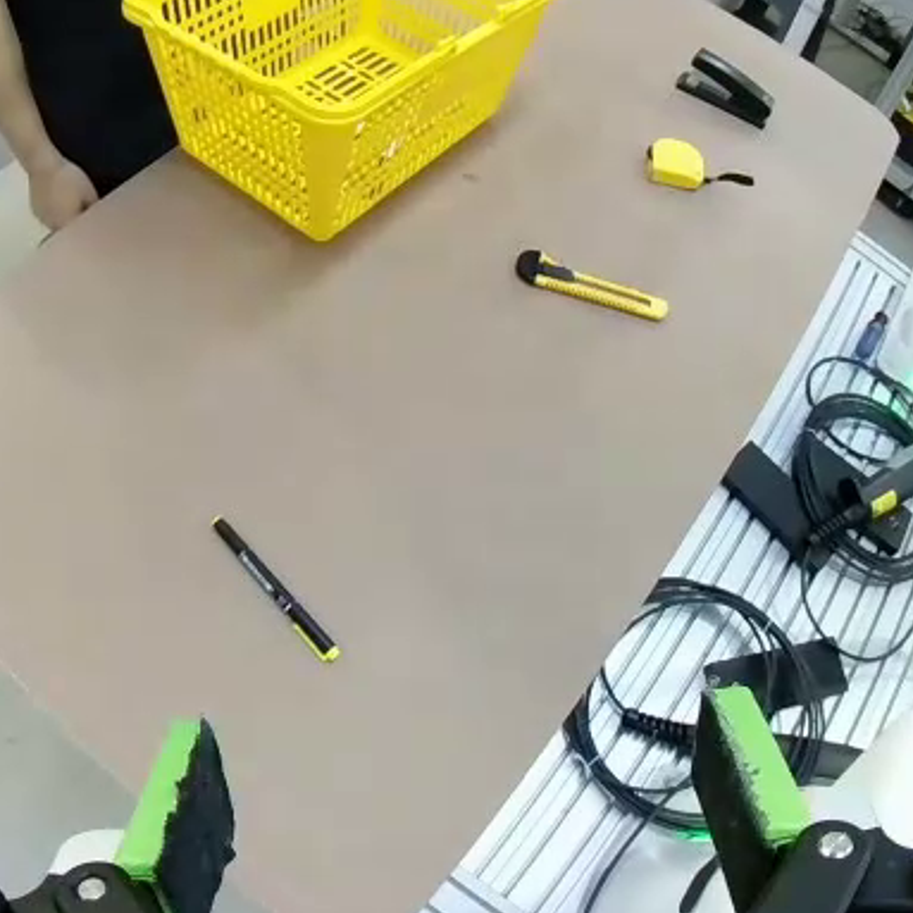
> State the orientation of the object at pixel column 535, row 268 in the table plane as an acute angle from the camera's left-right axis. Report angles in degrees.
17°
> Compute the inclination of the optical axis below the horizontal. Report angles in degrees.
61°
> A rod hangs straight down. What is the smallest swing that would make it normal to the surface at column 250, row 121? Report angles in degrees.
82°
